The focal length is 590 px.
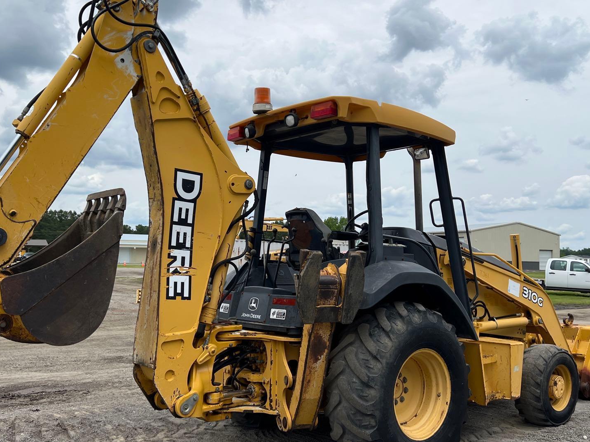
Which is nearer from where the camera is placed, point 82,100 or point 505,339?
point 82,100

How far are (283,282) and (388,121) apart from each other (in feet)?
4.95

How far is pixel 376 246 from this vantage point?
454 centimetres

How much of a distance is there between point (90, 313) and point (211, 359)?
842 millimetres

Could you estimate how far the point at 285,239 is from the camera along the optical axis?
488 cm

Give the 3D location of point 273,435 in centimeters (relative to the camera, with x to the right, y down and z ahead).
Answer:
(-19, 186, 504)

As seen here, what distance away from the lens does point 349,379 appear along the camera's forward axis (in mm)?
3886

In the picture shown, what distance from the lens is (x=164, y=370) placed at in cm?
371

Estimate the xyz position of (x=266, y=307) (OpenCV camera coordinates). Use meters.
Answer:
(-0.21, 0.61, 4.15)

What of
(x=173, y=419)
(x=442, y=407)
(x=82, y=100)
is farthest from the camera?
(x=173, y=419)

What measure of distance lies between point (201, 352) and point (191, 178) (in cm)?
118

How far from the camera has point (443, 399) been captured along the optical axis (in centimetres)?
442

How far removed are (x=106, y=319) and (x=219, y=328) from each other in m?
11.1

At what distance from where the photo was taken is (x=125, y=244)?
6677 centimetres

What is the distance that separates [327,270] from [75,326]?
1638 mm

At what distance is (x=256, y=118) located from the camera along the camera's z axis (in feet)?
16.2

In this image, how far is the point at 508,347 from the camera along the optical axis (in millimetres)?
5238

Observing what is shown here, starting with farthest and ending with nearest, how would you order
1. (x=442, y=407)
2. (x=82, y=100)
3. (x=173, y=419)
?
(x=173, y=419), (x=442, y=407), (x=82, y=100)

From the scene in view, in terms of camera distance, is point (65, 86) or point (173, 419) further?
point (173, 419)

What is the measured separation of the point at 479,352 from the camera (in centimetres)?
498

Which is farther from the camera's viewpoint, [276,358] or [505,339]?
[505,339]

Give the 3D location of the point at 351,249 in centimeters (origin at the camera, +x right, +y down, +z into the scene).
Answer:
(48, 24, 494)

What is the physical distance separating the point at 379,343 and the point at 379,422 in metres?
0.51
